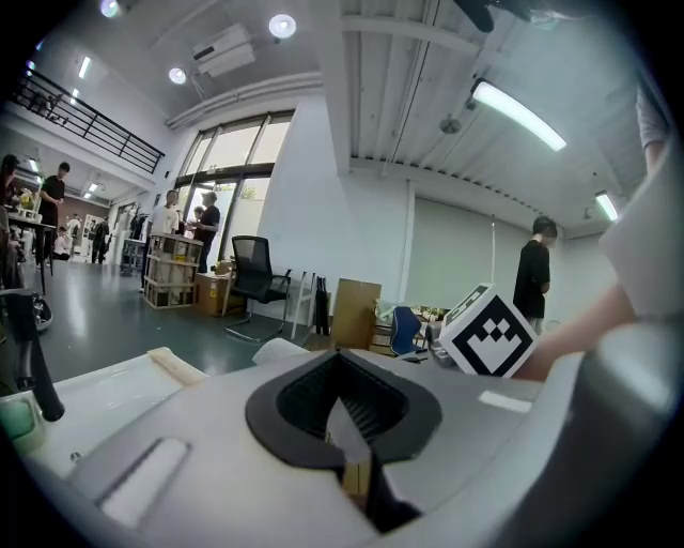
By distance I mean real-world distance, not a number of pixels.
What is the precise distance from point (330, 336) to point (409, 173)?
8.824 feet

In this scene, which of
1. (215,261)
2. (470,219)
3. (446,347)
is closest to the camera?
(446,347)

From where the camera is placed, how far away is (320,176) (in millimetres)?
2367

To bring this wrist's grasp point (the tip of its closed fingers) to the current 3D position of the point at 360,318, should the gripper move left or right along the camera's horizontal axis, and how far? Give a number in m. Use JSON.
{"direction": "right", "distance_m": 0.338}

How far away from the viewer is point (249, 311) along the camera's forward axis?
6.996 feet

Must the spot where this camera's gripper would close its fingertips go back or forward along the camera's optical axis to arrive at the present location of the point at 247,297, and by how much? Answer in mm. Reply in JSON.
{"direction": "forward", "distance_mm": 1313}

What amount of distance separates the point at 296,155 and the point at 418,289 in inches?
118.48

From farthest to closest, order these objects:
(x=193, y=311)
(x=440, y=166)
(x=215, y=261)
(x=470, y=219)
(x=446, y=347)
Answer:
(x=215, y=261) > (x=470, y=219) > (x=440, y=166) > (x=193, y=311) > (x=446, y=347)

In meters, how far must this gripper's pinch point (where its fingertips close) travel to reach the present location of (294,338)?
1.681

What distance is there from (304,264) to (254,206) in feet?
5.333

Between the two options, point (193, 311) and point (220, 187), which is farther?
point (220, 187)

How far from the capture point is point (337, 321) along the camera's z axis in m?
2.193

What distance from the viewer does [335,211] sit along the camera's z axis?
2328 mm

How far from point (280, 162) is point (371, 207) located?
1777 millimetres

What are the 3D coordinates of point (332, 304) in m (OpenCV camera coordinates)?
(-0.040, 0.488, 2.262)

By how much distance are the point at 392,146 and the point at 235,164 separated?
321.5 cm

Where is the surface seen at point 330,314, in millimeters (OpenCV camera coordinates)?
(-71, 626, 2250)

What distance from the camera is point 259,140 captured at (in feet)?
9.344

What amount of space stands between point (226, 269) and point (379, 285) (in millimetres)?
2224

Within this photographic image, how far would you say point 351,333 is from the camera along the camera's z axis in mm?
2153

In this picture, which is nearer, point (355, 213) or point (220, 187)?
point (355, 213)

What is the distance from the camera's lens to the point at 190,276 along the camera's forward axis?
170.0cm

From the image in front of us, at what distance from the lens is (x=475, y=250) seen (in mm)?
2295

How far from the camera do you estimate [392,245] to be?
7.417 feet

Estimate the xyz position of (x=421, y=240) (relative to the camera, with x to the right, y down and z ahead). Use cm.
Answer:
(136.2, -47.7, 235.9)

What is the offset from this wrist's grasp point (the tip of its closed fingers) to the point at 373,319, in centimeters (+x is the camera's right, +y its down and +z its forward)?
(47.7, 58.0, 188.2)

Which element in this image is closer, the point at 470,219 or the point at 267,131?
the point at 470,219
